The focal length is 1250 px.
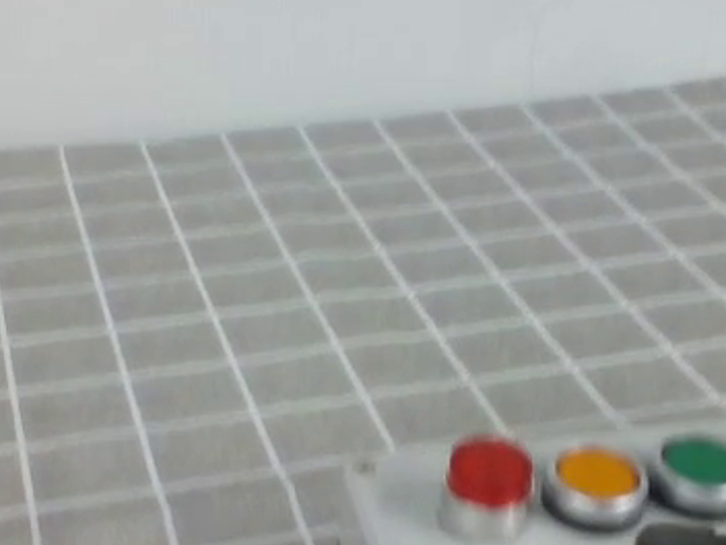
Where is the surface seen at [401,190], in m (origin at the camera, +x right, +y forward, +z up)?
(0.020, 0.685, 0.044)

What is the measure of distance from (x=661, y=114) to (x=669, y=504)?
437mm

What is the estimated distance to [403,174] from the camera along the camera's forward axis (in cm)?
70.2

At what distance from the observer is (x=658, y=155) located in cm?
72.4

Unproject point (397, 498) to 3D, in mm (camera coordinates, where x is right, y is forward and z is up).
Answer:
(10, 374, -68)

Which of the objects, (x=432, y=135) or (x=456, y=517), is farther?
(x=432, y=135)

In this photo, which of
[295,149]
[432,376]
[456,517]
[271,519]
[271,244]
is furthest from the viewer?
[295,149]

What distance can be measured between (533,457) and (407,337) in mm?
185

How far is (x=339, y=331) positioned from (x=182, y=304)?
7.6cm

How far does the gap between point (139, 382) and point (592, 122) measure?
35.4 cm

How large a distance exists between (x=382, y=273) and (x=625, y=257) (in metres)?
0.12

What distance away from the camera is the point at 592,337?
56.7 centimetres

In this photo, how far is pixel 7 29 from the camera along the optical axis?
0.68 m

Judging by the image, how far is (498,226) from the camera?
0.65m

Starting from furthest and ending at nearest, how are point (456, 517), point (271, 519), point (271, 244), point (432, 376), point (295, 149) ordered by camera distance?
1. point (295, 149)
2. point (271, 244)
3. point (432, 376)
4. point (271, 519)
5. point (456, 517)

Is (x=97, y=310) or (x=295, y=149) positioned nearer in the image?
(x=97, y=310)

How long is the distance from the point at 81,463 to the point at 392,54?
362 millimetres

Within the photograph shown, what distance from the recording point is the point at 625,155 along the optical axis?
28.48 inches

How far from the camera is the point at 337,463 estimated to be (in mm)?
487

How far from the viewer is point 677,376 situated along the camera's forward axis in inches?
21.42

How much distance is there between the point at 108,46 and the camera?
2.307 ft

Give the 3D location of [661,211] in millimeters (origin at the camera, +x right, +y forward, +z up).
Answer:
(153, 669, 31)
